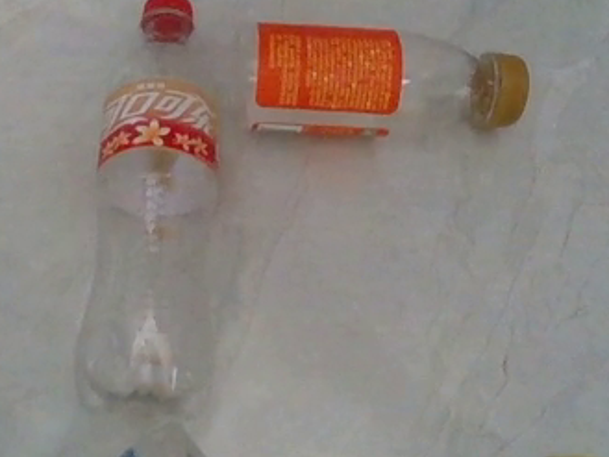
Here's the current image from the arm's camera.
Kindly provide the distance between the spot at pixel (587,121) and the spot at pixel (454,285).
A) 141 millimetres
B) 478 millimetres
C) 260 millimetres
A
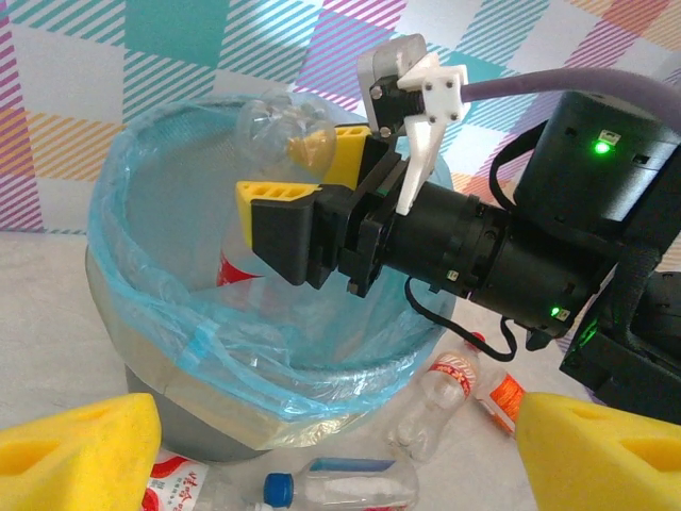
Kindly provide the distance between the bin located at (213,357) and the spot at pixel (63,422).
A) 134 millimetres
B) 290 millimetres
A
